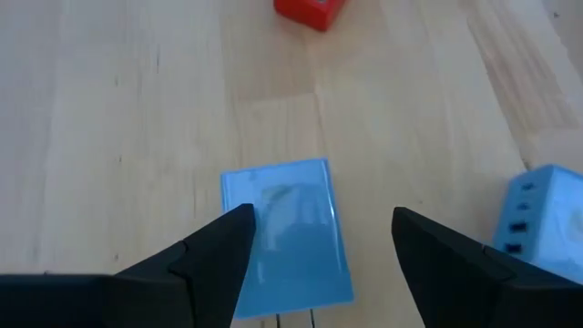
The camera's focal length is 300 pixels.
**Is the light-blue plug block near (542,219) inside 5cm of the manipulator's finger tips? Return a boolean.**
False

